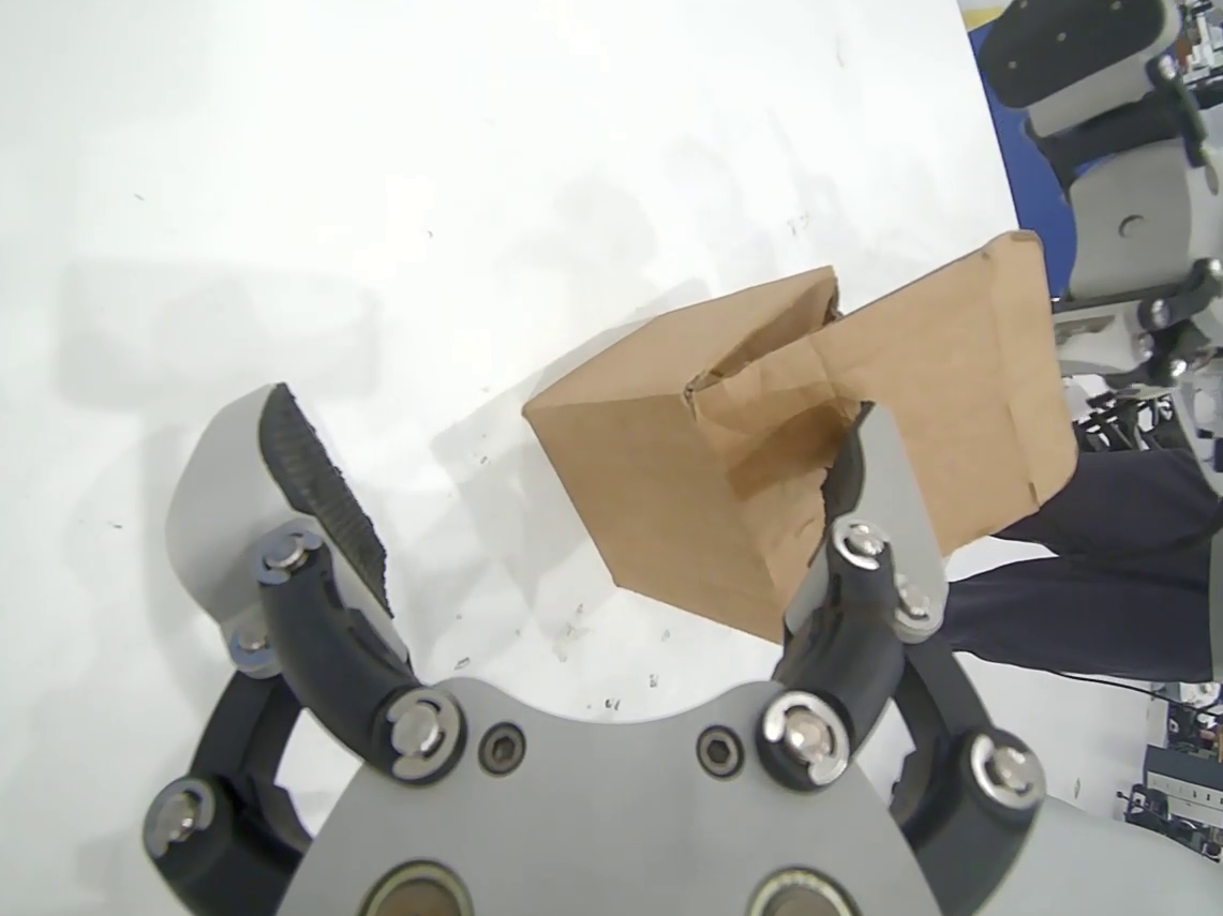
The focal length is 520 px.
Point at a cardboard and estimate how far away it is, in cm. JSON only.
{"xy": [690, 445], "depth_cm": 12.0}
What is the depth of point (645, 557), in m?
0.167
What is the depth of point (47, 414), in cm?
10.7
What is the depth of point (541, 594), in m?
0.178
